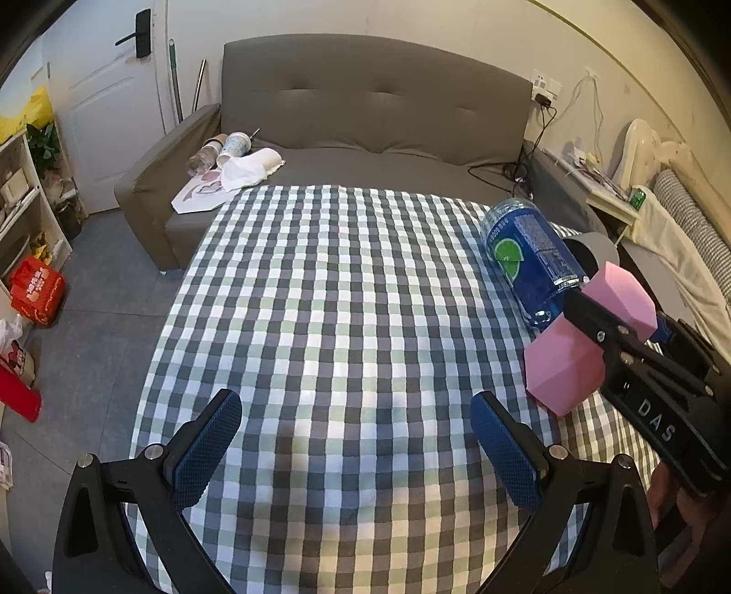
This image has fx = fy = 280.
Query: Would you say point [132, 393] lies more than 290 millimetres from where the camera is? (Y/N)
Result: Y
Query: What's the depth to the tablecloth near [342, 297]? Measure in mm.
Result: It's about 214 millimetres away.
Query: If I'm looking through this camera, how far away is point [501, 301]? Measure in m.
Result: Point [501, 301] sits about 0.229 metres away.
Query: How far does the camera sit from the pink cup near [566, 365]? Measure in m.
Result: Depth: 0.139 metres.
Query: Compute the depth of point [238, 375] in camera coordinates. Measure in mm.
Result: Somewhere near 167 millimetres.
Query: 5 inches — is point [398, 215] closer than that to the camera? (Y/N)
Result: N
